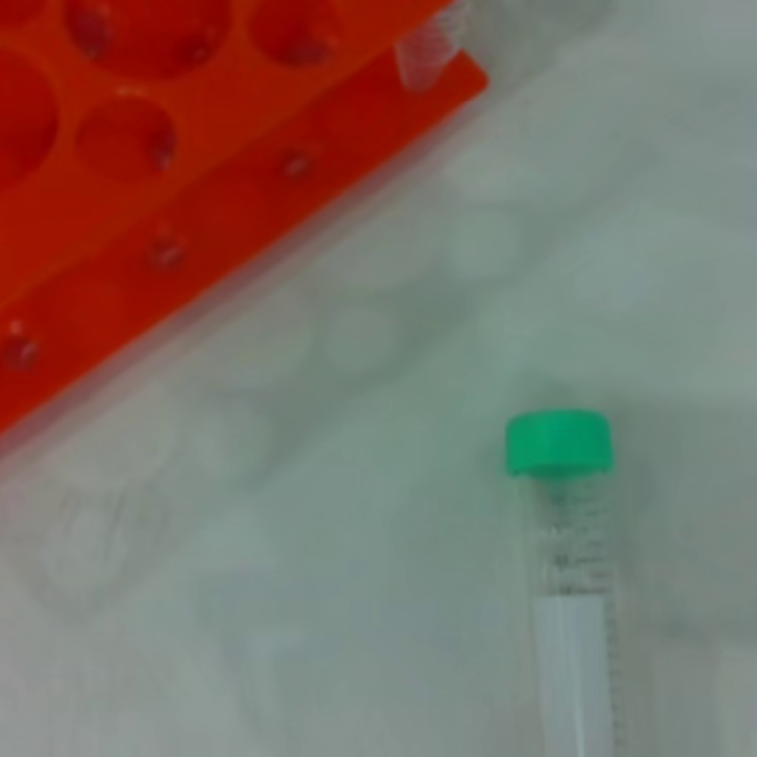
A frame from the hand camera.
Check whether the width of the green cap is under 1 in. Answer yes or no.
yes
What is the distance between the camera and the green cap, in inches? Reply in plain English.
7.2 in.
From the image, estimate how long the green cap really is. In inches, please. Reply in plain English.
Looks like 0.8 in.
